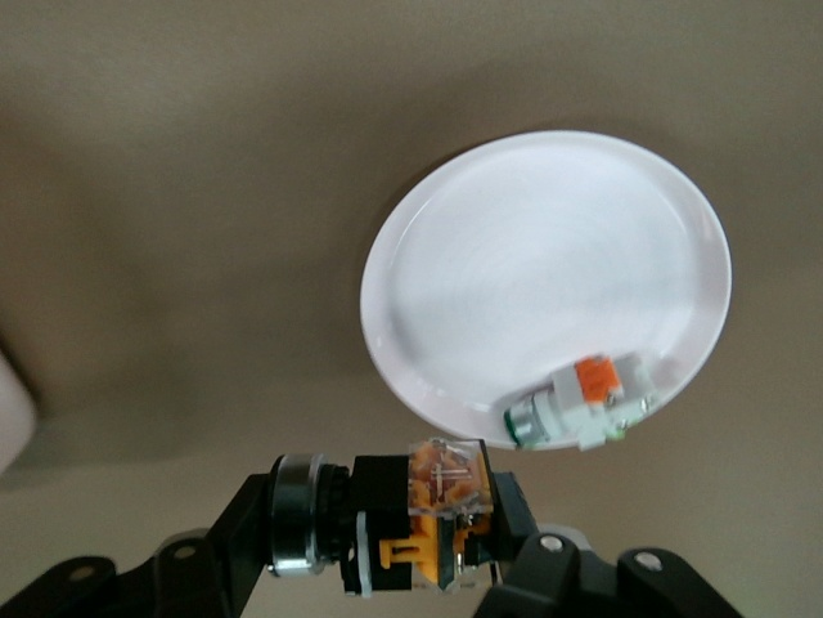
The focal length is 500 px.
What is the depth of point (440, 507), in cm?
13.3
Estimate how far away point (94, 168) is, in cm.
25.9
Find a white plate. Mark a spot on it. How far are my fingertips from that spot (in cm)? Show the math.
Where the fingertips would meet: pixel (381, 492), depth ≈ 16.4 cm
White plate: pixel (549, 250), depth ≈ 25.5 cm
Ahead = object depth - fingertip depth = 25.5 - 16.4 = 9.1 cm
Right of the fingertips ≈ 8.0 cm
Down from the fingertips ≈ -9.1 cm
Straight-line distance = sqrt(ahead^2 + right^2 + down^2) = sqrt(9.1^2 + 8.0^2 + (-9.1)^2) = 15.2 cm
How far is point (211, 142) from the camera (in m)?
0.247
